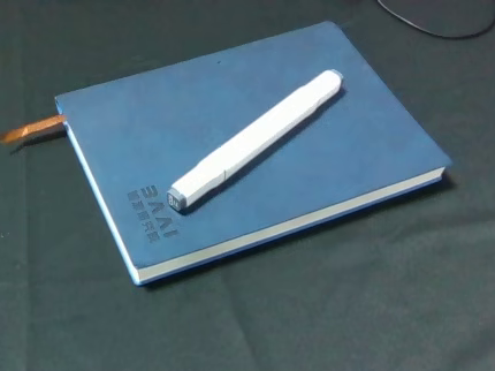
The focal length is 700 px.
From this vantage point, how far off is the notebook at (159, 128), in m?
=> 0.445
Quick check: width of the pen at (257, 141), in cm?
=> 1.8
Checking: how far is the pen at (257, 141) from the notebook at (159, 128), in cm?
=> 6.4
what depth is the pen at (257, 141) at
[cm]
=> 42.3
